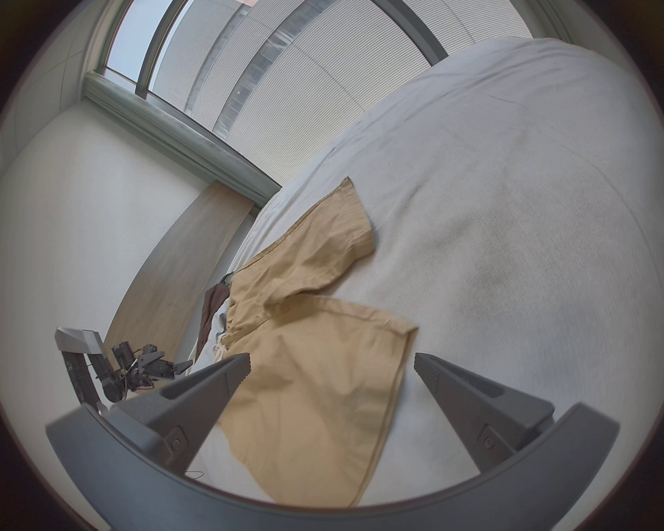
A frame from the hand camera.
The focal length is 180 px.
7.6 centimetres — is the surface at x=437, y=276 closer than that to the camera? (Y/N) N
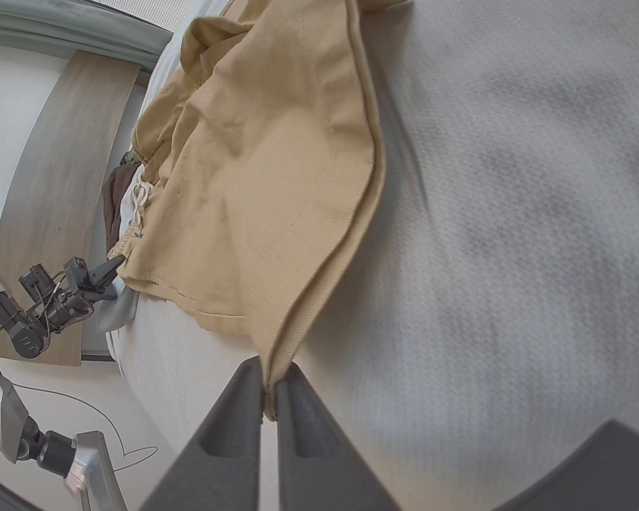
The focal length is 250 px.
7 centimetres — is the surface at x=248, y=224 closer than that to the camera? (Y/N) N
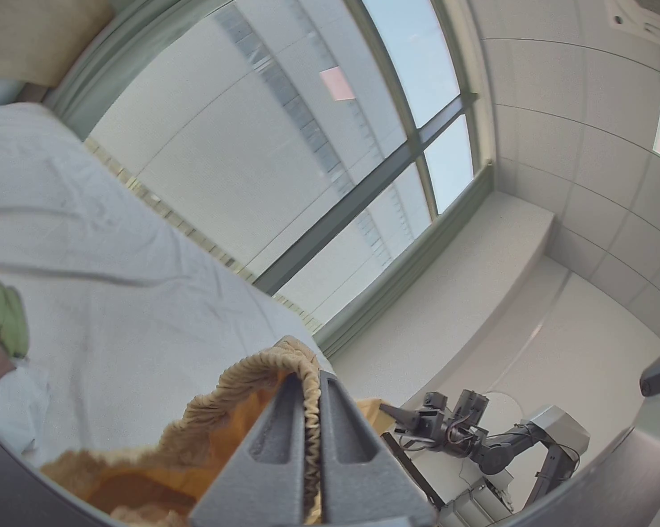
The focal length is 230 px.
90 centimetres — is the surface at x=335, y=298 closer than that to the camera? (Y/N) N
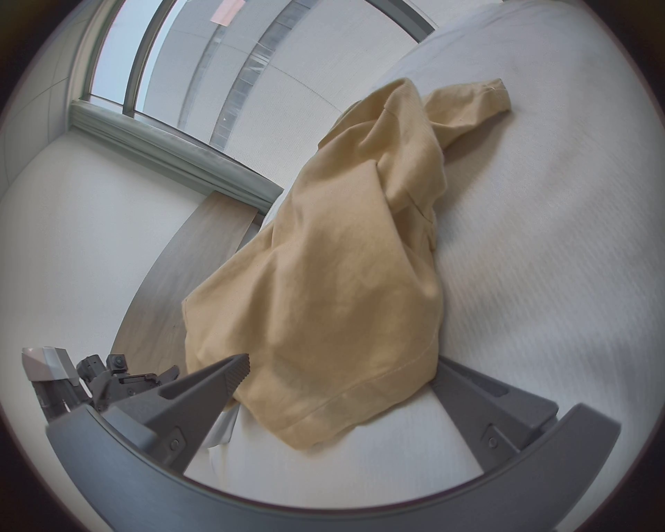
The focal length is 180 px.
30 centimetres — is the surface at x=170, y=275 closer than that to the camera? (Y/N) N
